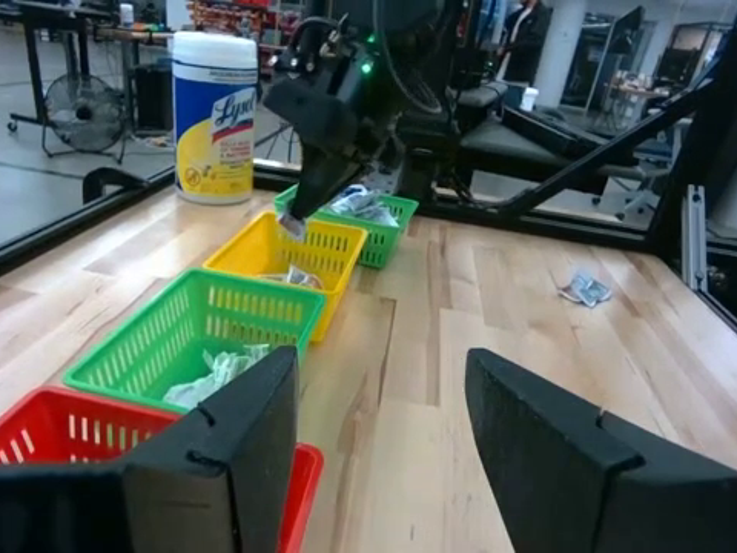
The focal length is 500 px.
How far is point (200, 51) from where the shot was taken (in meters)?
0.626

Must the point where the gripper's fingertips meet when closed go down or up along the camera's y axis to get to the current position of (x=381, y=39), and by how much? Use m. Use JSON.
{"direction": "up", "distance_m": 0.187}

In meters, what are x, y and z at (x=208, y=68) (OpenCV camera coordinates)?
(-0.208, -0.270, 0.633)

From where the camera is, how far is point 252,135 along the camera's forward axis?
0.722 meters

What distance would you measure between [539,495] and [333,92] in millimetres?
320

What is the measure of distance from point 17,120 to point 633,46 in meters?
4.024

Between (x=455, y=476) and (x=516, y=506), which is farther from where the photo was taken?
(x=455, y=476)

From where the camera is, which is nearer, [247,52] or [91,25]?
[247,52]

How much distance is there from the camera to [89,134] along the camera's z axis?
3108mm

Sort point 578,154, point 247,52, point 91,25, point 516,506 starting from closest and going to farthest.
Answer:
point 516,506
point 247,52
point 578,154
point 91,25

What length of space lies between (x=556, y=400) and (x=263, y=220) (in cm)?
45.7

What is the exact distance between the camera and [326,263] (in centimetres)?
53.4

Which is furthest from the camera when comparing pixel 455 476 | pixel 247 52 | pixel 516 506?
pixel 247 52

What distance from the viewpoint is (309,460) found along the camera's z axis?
240 mm

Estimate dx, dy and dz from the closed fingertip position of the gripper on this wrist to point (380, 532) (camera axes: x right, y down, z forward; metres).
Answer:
(0.003, 0.128, 0.177)

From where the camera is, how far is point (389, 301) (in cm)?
52.8

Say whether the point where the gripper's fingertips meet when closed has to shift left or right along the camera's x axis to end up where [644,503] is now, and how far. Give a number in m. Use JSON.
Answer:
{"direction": "right", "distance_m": 0.026}

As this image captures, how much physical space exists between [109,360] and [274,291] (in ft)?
0.429

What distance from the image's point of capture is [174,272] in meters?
0.518

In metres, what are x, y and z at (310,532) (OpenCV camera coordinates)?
(-0.033, 0.146, 0.279)

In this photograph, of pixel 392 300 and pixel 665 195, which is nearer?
pixel 392 300

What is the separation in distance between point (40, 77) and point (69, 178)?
3.686 ft

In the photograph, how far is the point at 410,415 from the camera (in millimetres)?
379

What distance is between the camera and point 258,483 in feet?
0.234

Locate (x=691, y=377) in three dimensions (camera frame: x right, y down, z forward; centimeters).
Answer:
(30.4, 9.5, 48.2)

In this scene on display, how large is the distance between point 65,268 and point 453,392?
0.403 metres

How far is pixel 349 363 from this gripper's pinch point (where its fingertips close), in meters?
0.321
